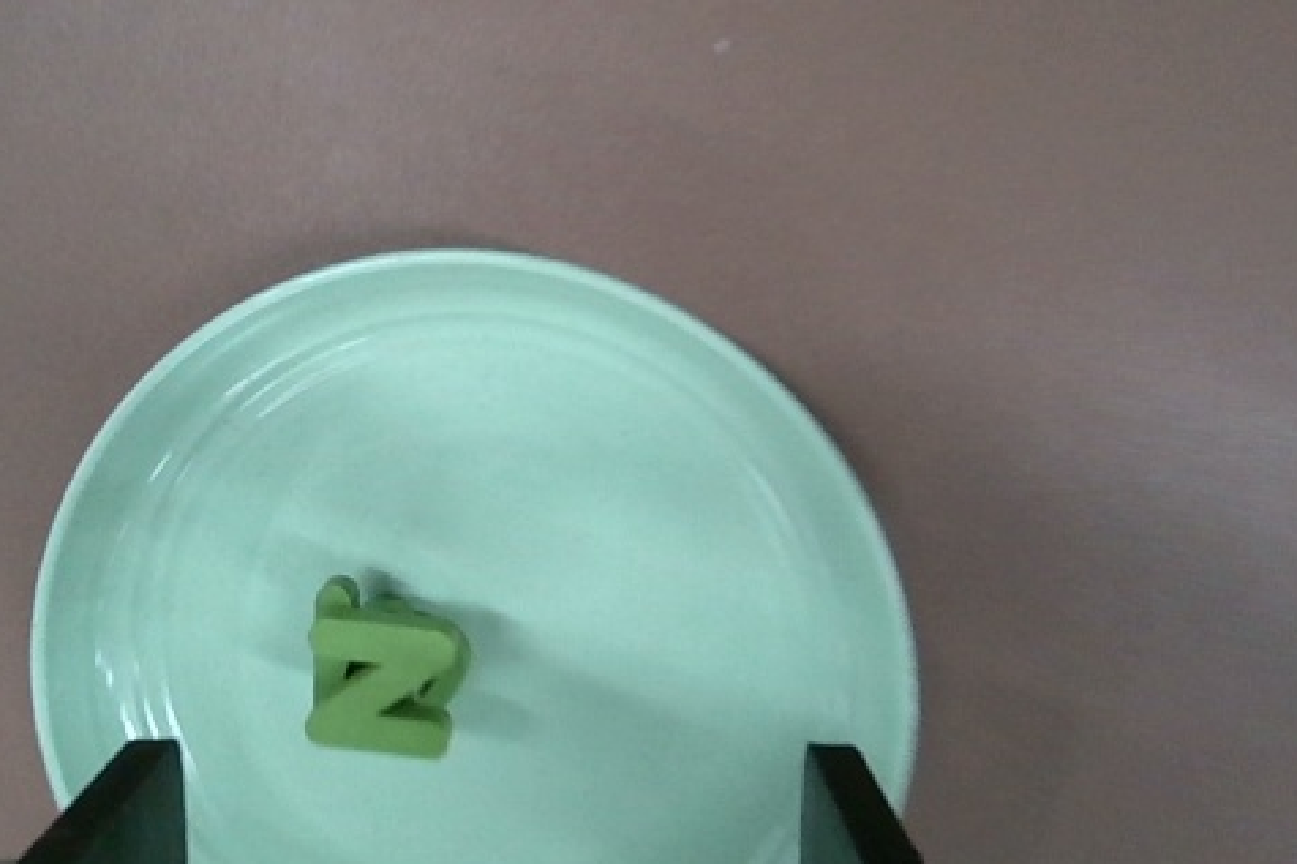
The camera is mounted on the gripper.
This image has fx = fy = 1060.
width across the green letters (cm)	3.4
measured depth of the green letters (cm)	24.1
